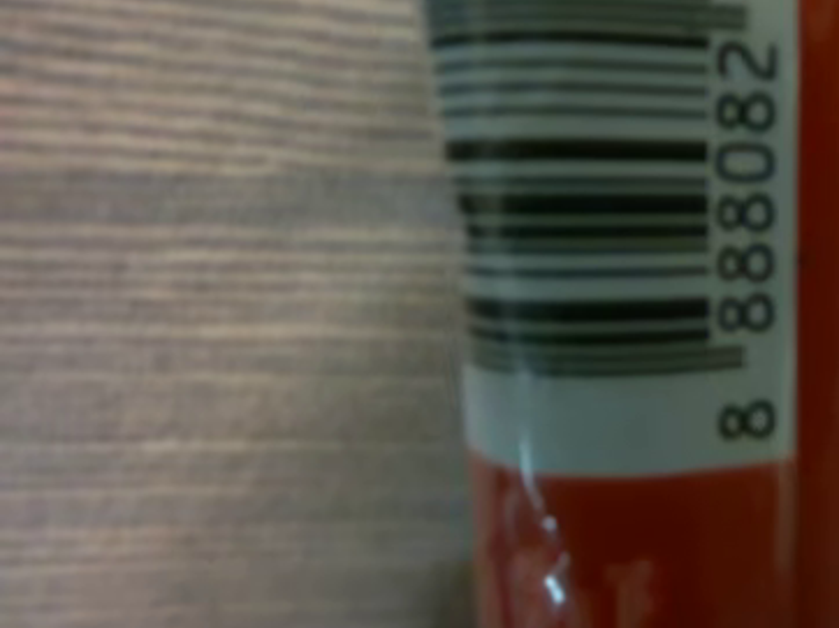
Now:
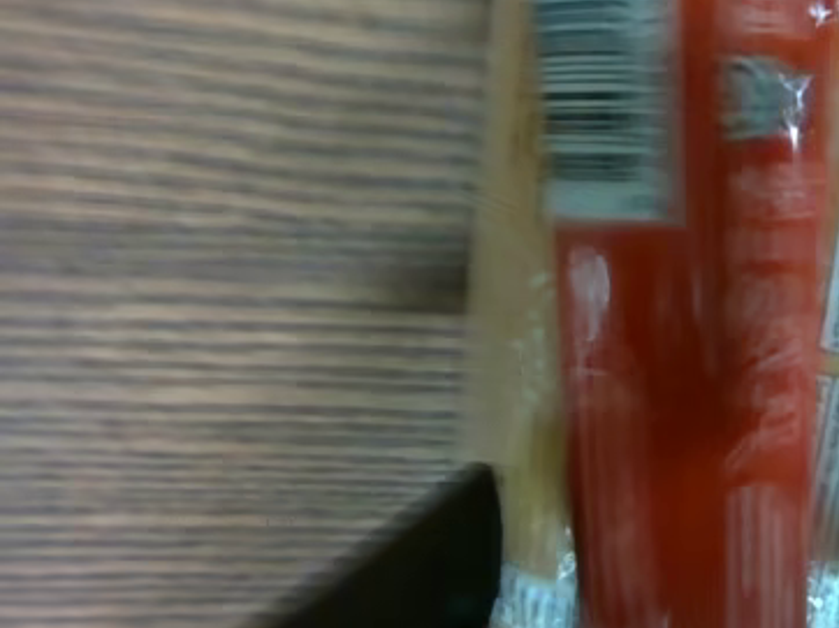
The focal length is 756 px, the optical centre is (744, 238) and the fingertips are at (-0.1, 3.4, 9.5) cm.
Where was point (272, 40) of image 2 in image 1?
[306, 8]
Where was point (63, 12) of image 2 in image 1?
out of view
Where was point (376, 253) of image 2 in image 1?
[398, 200]
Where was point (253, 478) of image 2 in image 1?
[289, 406]
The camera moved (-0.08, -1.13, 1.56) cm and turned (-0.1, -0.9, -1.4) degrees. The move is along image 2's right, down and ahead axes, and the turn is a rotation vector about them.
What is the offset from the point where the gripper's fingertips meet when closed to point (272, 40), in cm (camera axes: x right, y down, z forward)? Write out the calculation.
In image 1: (306, 8)
Lens distortion: small
Corrected for the turn = (306, 8) rotated by (0.1, 0.9, 1.4) degrees = (327, -2)
Disparity in x = 327 − 272 = 55 px
Pixels from centre = 327 − 744 = -417 px
Depth = (focal length × move right − pixels from centre × move ahead) ÷ disparity = (756 × (-0.08) − (-417) × 1.56) ÷ 55 = (-60.48 − (-650.52)) ÷ 55 = 590.04 ÷ 55 = 10.7 cm
Right of the camera = (x − centre x) × depth ÷ focal length = (272 − 744) × 10.7 ÷ 756 = -6.7 cm
Down from the camera = (y − centre y) × depth ÷ focal length = (40 − 238) × 10.7 ÷ 756 = -2.8 cm
Offset = (right, down, depth) − fingertips = (-6.7, -2.8, 10.7) − (-0.1, 3.4, 9.5) = (-6.6, -6.2, 1.2) cm
Is that point where the fingertips would close? no
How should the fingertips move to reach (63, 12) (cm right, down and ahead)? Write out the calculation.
In image 1: out of view, so can't triangulate
Estimated depth ≈ 10.9 cm
Right of the camera ≈ -10.0 cm
Down from the camera ≈ -3.3 cm
Offset = (right, down, depth) − fingertips = (-10.0, -3.3, 10.9) − (-0.1, 3.4, 9.5) = (-9.9, -6.7, 1.4) cm
Is that point where the fingertips would close? no
